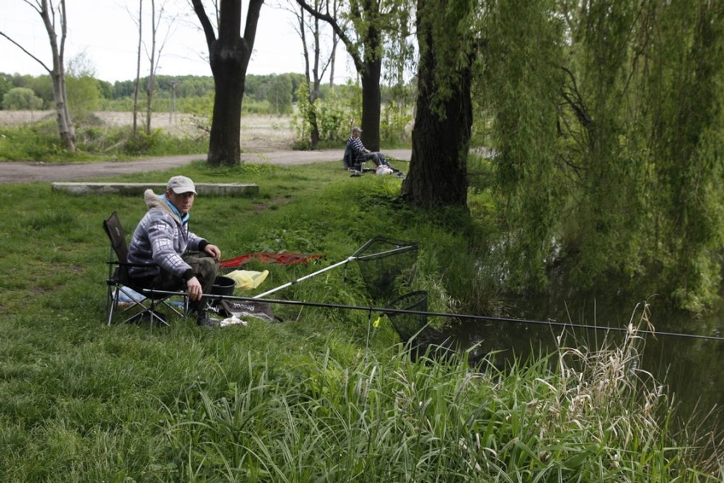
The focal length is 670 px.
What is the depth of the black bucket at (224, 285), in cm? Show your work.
Edge pixels: (212, 285), (235, 285)
Actual span ≈ 18.9 cm
Apparent span = 235 - 212 = 23 px
Distance from the camera = focal length · actual span / apparent span = 670 · 18.9 / 23 = 550.6 cm
